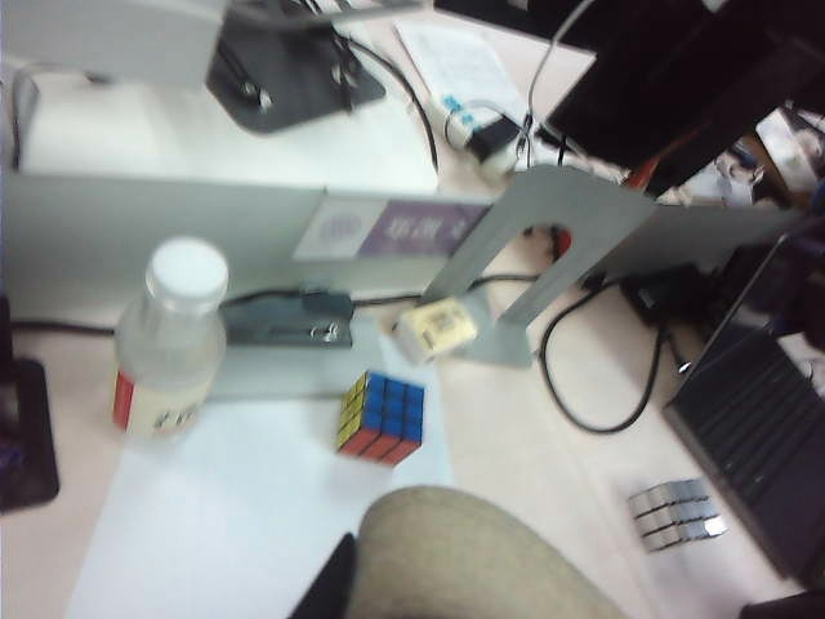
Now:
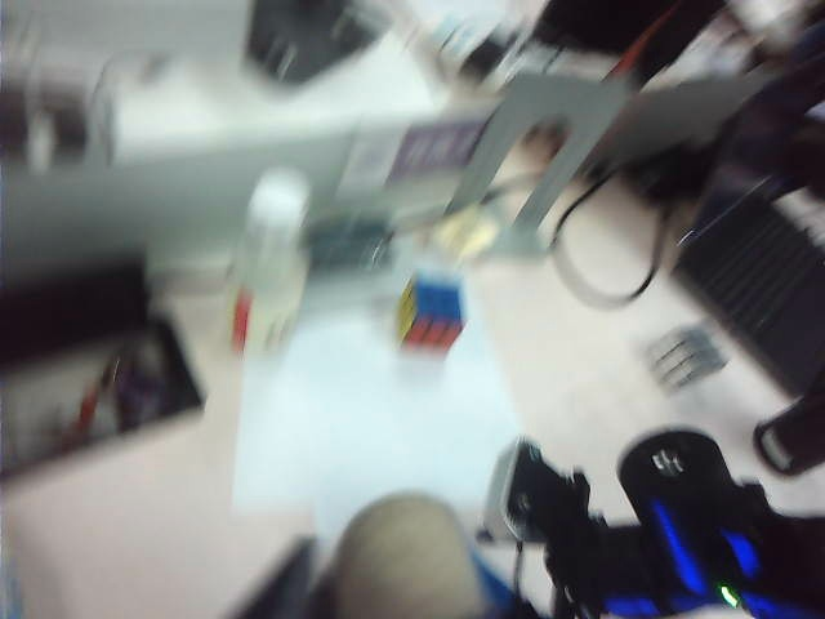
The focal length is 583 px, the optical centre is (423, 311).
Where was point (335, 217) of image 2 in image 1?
[288, 284]
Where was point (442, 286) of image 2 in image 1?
[401, 390]
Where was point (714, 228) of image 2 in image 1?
[713, 363]
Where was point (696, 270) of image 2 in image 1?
[692, 408]
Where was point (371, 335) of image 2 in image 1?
[303, 436]
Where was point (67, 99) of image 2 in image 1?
out of view
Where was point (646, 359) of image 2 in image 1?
[627, 504]
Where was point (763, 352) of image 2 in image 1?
[756, 518]
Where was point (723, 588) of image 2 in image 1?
out of view
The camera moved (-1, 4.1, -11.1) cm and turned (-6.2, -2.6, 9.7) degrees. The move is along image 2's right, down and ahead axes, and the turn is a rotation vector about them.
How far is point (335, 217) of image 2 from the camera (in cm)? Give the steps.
In image 1: (288, 284)
Lens distortion: small
Without the rotation = (288, 284) rotated by (6.2, 2.6, -9.7) degrees = (307, 242)
Shift in x = 307 - 335 = -28 px
Pixels from centre = 307 - 423 = -116 px
Depth = (focal length * move right - pixels from centre * move ahead) / shift = (583 * (-1) - (-116) * (-11.1)) / (-28) = (-583 - 1287.6) / (-28) = -1870.6 / (-28) = 66.8 cm
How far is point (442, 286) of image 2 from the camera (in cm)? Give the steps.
In image 1: (401, 390)
Lens distortion: small
Without the rotation = (401, 390) rotated by (6.2, 2.6, -9.7) degrees = (436, 327)
Shift in y = 327 - 286 = 41 px
Pixels from centre = 327 - 311 = 16 px
Depth = (focal length * move down - pixels from centre * move ahead) / shift = (583 * 4.1 - 16 * (-11.1)) / 41 = (2390.3 - (-177.6)) / 41 = 2567.9 / 41 = 62.6 cm
